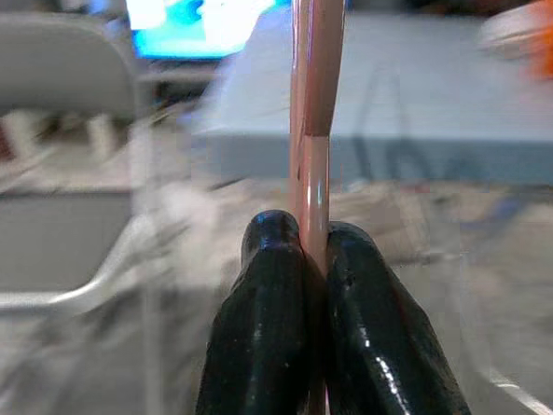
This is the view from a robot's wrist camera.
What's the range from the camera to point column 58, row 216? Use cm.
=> Approx. 85.0 centimetres.
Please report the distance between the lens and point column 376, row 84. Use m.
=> Approx. 0.424 metres.
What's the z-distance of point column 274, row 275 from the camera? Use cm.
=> Approx. 6.7 centimetres.
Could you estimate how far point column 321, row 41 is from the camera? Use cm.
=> Approx. 7.9 centimetres.
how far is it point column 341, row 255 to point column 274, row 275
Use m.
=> Approx. 0.014 metres.
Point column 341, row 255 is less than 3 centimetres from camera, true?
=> Nope.
